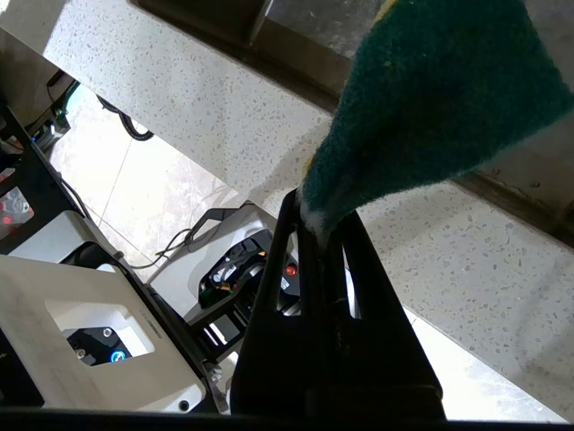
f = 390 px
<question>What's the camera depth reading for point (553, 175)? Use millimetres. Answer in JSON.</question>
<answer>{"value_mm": 435}</answer>
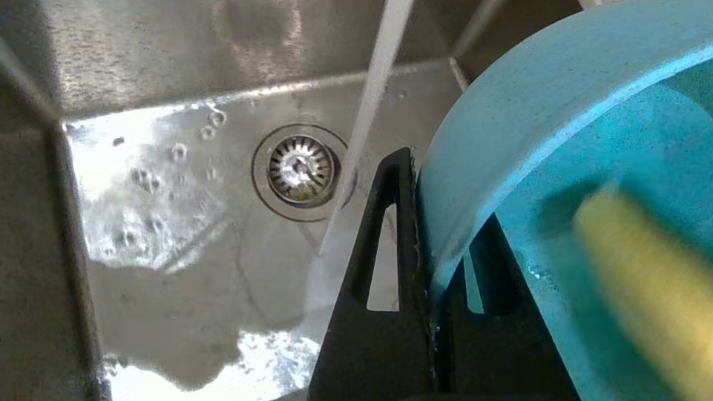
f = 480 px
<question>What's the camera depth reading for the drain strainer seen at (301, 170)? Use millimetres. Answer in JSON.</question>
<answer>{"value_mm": 534}</answer>
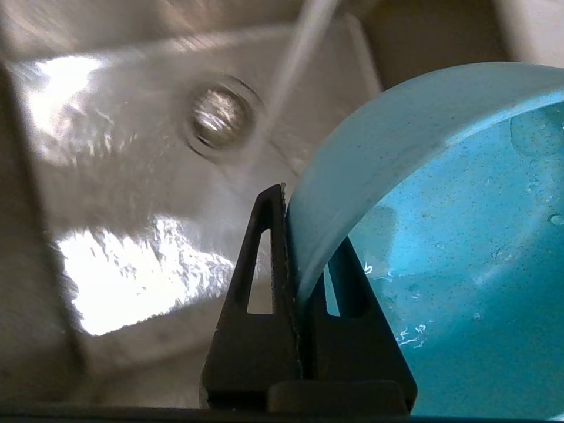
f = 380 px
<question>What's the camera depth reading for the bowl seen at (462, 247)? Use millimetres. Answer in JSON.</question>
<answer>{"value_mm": 167}</answer>
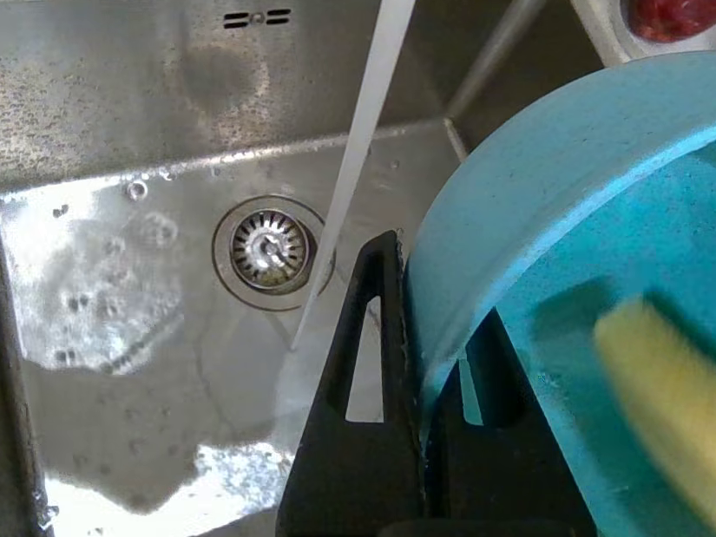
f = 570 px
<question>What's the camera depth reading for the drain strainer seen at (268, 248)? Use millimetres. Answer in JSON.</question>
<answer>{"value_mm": 530}</answer>
